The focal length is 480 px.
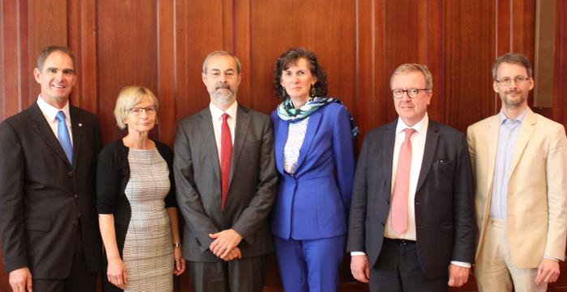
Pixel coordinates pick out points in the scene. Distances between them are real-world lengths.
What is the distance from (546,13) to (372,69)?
123 centimetres

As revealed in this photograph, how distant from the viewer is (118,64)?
305 centimetres

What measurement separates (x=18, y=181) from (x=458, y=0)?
2863 millimetres

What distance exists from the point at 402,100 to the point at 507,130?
62 cm

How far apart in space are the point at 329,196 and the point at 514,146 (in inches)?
39.1

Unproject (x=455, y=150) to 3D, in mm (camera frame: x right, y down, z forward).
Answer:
(857, 22, 2395)

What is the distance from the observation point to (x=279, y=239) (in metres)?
2.70

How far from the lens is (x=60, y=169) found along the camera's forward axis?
2.48m

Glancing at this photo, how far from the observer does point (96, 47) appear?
303 cm

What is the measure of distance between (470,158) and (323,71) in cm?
98

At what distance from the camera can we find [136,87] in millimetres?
2652

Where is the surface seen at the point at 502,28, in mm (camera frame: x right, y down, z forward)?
(1481, -795, 3261)

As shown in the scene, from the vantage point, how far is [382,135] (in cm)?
255

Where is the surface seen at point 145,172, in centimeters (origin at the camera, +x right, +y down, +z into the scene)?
(-73, 14, 256)

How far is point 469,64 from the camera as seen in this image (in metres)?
3.25

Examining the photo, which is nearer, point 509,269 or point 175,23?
point 509,269

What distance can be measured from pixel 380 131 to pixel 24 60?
87.1 inches

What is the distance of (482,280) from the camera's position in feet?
8.36

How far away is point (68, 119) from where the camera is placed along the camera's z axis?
2622 millimetres

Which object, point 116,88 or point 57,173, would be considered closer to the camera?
point 57,173
